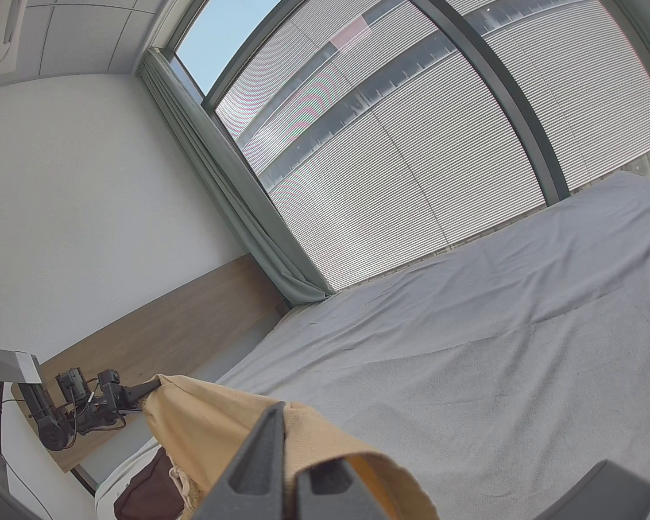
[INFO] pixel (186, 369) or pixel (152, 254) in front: pixel (186, 369)
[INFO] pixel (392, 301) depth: 0.832 m
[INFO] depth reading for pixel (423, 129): 1.024 m
